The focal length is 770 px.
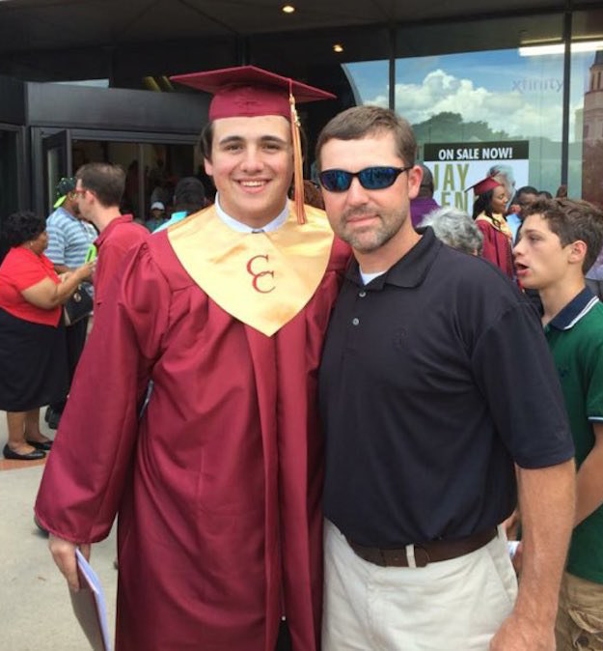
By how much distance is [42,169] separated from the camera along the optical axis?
10.1m

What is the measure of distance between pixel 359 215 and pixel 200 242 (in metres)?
0.50

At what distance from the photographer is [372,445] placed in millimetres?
1721

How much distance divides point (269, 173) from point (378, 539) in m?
0.99

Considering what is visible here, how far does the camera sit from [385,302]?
69.0 inches

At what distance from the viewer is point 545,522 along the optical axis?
162cm

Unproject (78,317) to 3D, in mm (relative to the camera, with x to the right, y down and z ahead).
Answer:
(-1609, -59, 5566)

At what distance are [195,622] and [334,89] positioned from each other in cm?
963

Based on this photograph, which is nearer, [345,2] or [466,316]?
[466,316]

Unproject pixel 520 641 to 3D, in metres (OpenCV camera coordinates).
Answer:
(0.46, 0.67, 1.63)

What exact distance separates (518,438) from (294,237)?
0.86m

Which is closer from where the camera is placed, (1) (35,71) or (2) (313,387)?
(2) (313,387)

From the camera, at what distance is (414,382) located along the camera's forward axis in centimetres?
166

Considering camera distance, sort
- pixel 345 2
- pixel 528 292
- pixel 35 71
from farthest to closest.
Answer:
pixel 35 71, pixel 345 2, pixel 528 292

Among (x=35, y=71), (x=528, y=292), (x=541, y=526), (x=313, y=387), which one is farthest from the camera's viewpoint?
(x=35, y=71)

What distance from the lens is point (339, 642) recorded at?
1.90 m

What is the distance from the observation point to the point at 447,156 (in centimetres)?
1038

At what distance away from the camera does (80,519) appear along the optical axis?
6.68 feet

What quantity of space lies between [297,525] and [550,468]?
2.12 ft

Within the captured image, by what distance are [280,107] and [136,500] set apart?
1138mm

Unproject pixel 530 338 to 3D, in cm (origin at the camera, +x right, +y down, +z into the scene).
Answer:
(47, 3, 160)

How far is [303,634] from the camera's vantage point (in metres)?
1.96
